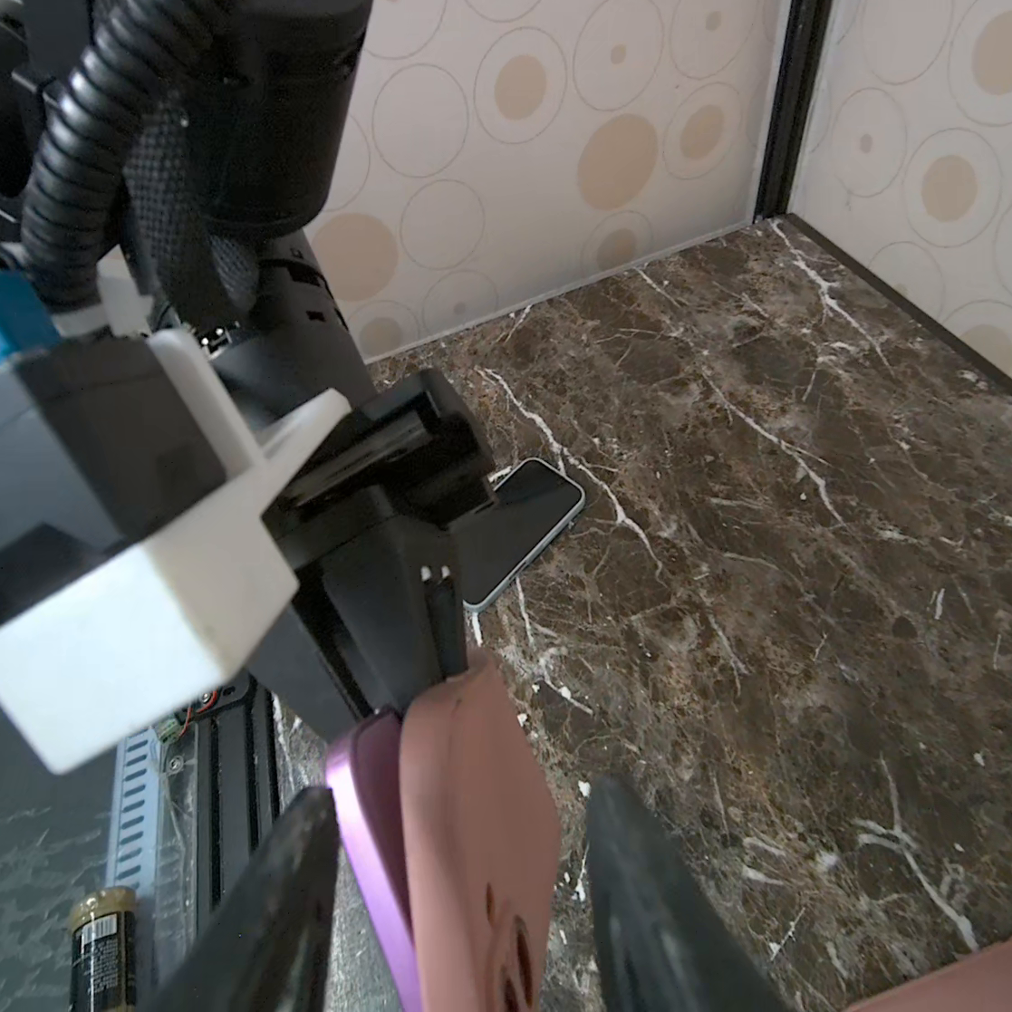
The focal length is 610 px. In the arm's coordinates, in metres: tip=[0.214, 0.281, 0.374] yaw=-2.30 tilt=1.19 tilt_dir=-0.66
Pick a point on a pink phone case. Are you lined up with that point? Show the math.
Pink phone case: at (477, 802)
Spot straight below the gripper: (496, 872)
Error right in the picture ≈ -0.002 m
Error up in the picture ≈ 0.009 m
Picture right, in the arm's axes = (cos(yaw), sin(yaw)) = (cos(-2.30), sin(-2.30)) = (-0.666, -0.746)
Picture up, in the arm's axes = (-sin(yaw), cos(yaw)) = (0.746, -0.666)
Move = error right × picture right + error up × picture up = -0.002 × (-0.666, -0.746) + 0.009 × (0.746, -0.666) = (0.008, -0.005) m
New position = tip + move = (0.214, 0.281) + (0.008, -0.005) = (0.222, 0.276) m
Distance to move = √(0.008² + (-0.005)²) = 0.009 m
Lined up (within 0.02 m)? 0.009 < 0.02, so yes
